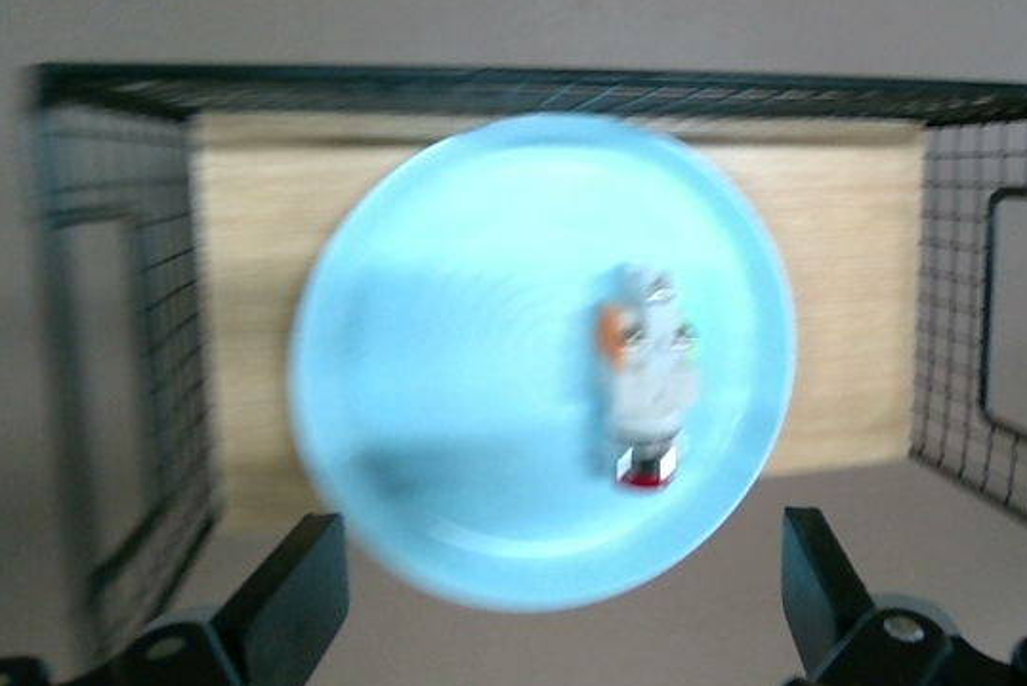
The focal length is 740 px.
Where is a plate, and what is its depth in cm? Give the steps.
Position in the image: (449, 409)
Opposite edges: (390, 174), (697, 545)
Size in the image = √((697 − 390)² + (545 − 174)²) = 482 px
Physical size ≈ 19.2 cm
Depth = focal length × physical size / size in the image = 740 × 19.2 / 482 = 29.5 cm
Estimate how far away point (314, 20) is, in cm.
40.1
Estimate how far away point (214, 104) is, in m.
0.282
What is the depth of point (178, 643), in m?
0.103
